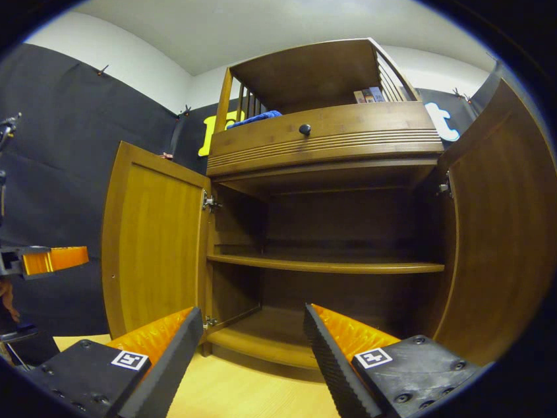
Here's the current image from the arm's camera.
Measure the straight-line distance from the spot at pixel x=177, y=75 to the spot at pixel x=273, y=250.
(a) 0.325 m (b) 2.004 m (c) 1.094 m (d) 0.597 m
b
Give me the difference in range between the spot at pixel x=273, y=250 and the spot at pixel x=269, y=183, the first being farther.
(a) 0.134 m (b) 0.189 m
b
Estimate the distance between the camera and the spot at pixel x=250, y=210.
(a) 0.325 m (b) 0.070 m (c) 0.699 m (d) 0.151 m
c
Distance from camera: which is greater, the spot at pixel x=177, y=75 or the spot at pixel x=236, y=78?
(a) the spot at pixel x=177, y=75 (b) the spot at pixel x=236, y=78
a
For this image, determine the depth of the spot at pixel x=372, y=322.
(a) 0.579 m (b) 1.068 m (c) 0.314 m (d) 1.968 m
a
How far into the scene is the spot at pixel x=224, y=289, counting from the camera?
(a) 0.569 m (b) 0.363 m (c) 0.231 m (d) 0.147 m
a
